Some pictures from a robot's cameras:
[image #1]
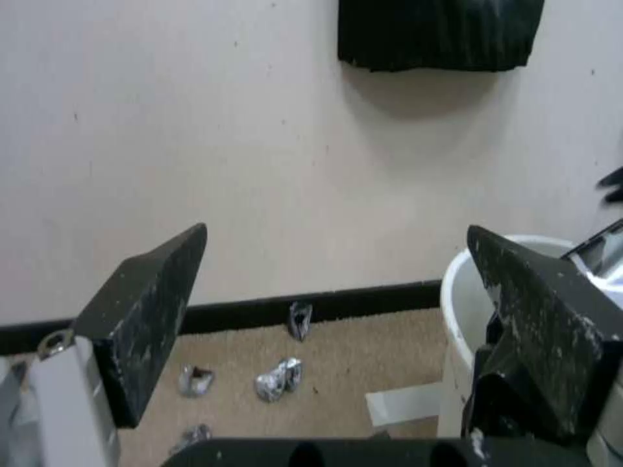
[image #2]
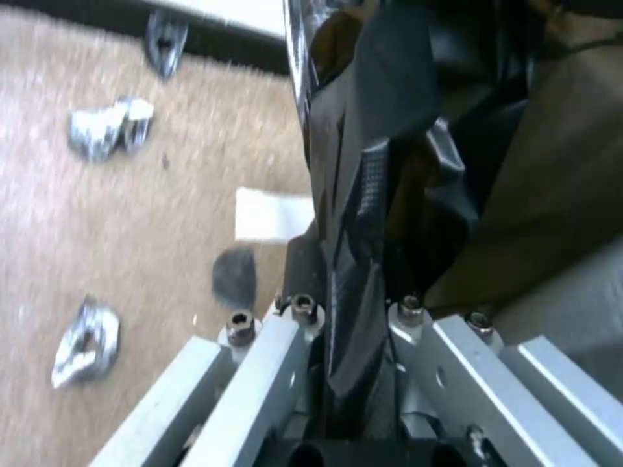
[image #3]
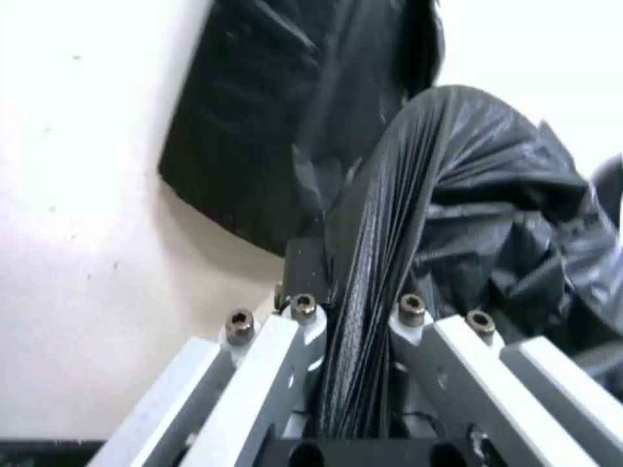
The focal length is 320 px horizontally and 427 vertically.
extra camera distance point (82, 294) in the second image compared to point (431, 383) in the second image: 0.241 m
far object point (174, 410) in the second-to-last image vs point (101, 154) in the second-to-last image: Point (101, 154) in the second-to-last image
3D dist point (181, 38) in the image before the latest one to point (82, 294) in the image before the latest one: 0.273 m
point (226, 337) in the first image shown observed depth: 0.672 m
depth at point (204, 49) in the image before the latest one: 0.447 m
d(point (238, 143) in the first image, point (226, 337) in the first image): 0.313 m
